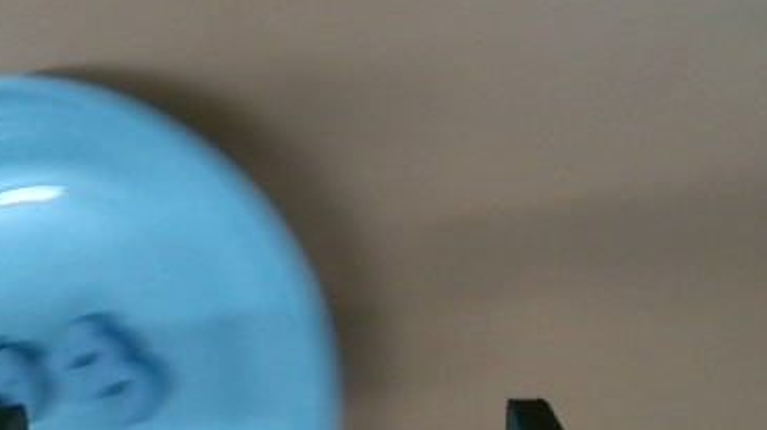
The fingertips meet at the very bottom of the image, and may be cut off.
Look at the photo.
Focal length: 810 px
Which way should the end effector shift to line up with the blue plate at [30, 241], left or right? left
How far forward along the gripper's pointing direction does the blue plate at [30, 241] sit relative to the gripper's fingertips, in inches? 3.8
